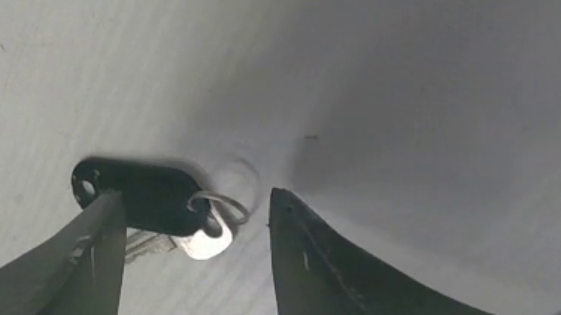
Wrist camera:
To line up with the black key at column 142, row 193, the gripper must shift left.
